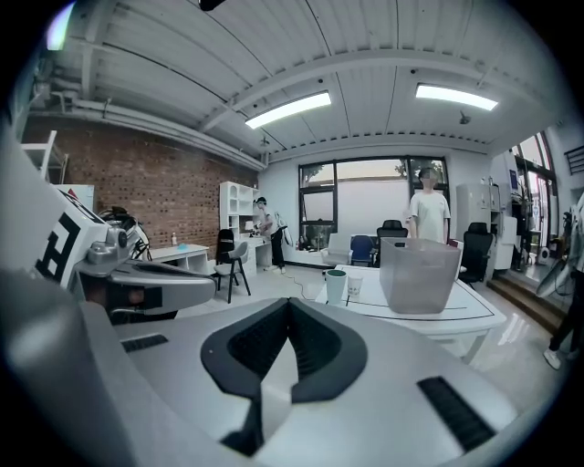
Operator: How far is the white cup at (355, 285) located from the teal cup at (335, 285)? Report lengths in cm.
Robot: 11.1 cm
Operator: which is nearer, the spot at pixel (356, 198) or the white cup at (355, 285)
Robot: the white cup at (355, 285)
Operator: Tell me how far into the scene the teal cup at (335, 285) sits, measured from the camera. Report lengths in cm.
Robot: 47.9 cm
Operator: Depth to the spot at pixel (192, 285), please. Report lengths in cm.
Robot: 10.4 cm
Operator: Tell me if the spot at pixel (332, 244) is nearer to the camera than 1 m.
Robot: no
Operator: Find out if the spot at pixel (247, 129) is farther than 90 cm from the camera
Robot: yes
